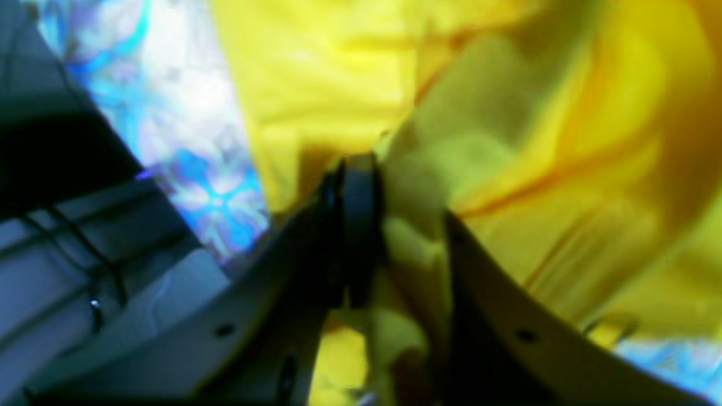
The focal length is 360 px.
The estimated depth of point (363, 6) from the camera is 5.7 inches.
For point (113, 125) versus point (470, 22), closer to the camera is point (470, 22).
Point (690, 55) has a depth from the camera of 5.2 inches.
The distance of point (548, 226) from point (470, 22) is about 3.4 inches.
